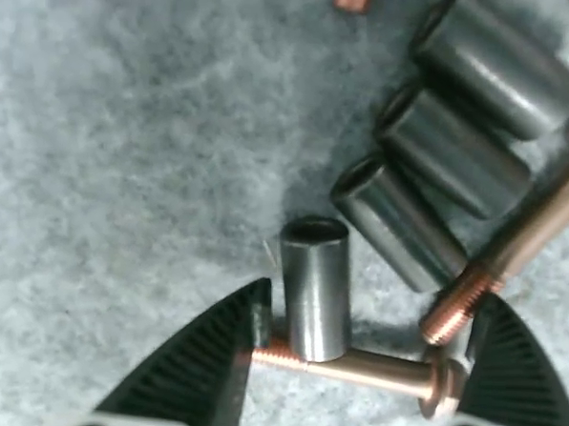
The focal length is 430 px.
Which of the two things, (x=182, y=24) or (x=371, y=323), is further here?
(x=371, y=323)

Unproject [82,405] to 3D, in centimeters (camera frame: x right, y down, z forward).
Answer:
(-6.3, 6.0, 13.8)

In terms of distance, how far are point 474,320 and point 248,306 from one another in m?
0.060

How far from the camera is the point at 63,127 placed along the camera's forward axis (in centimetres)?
10.3

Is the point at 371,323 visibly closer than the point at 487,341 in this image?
No

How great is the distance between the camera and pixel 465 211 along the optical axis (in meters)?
0.101

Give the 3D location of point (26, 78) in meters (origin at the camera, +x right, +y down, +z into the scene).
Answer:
(-0.058, -0.030, 0.099)

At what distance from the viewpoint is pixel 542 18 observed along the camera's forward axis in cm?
8.9

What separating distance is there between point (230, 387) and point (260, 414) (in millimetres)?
53

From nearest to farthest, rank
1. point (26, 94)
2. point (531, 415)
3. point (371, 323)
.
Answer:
1. point (531, 415)
2. point (26, 94)
3. point (371, 323)

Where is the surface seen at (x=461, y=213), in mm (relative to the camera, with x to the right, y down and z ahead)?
(45, 0, 109)

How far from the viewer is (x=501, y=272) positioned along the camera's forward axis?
0.355ft

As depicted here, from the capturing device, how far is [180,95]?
99mm

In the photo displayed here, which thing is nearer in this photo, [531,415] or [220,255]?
[531,415]

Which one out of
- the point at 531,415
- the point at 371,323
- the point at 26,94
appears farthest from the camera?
the point at 371,323

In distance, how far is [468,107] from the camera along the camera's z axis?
0.095 m

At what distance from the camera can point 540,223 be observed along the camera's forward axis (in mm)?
102

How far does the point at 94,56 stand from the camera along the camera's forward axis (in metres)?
0.097

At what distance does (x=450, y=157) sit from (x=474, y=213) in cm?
1.7

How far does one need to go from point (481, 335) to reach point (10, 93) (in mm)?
122

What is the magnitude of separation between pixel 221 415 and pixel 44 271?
0.217 feet

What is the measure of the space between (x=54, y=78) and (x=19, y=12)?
0.047ft

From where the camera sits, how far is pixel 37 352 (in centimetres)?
13.0
